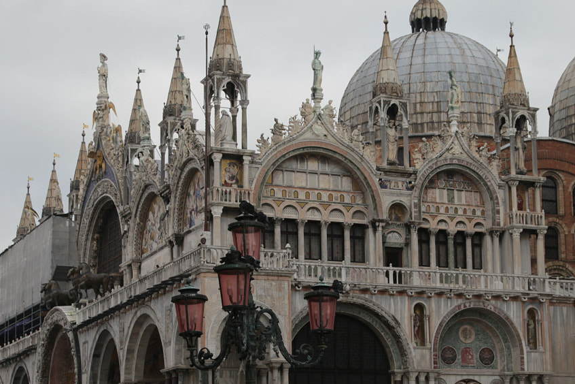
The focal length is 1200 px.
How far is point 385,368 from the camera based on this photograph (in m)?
36.4

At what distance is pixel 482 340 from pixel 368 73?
758 inches

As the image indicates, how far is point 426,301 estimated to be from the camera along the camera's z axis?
36.8 metres

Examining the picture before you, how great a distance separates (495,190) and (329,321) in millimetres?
26184

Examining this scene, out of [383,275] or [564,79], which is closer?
[383,275]

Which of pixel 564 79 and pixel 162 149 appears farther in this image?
pixel 564 79

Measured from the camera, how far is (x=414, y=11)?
187ft

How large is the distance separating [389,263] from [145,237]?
9.61 meters

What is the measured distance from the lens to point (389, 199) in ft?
127

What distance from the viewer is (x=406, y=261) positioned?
127 ft

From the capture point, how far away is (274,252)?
114 feet

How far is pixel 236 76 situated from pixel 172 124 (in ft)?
19.4

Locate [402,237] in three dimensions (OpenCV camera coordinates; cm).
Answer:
(374, 146, 3880)

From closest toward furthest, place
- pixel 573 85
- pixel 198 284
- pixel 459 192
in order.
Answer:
pixel 198 284
pixel 459 192
pixel 573 85

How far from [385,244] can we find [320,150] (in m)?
3.68

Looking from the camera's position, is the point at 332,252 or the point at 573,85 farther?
the point at 573,85

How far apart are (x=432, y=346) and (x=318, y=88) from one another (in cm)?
906

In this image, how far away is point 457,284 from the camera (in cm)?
3727

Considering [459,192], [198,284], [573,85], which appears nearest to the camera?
[198,284]

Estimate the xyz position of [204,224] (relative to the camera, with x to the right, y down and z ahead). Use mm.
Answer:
(-2518, 989, 36729)

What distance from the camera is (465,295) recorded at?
37151 mm

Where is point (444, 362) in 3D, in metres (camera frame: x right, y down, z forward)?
(4.91, 5.31, 37.09)

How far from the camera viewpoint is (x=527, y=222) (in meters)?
40.1
